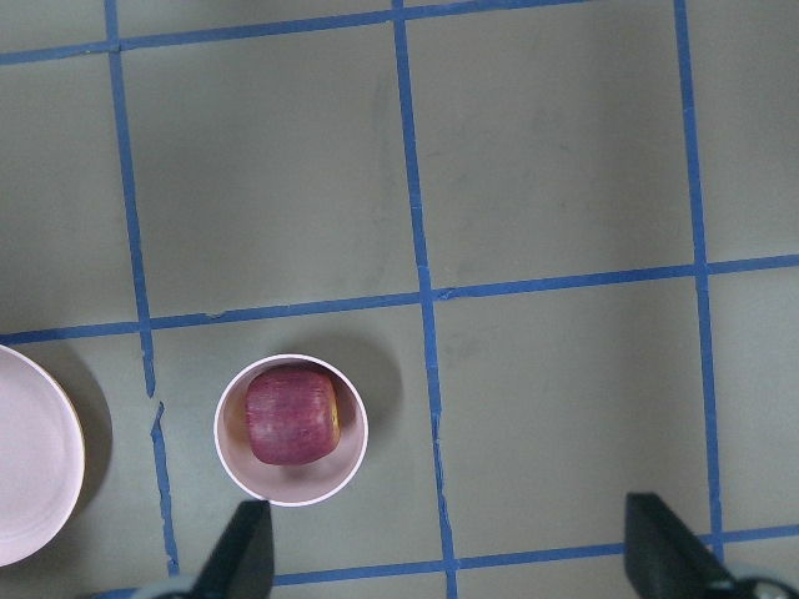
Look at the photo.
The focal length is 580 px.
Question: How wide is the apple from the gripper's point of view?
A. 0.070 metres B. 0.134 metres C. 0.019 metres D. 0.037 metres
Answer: A.

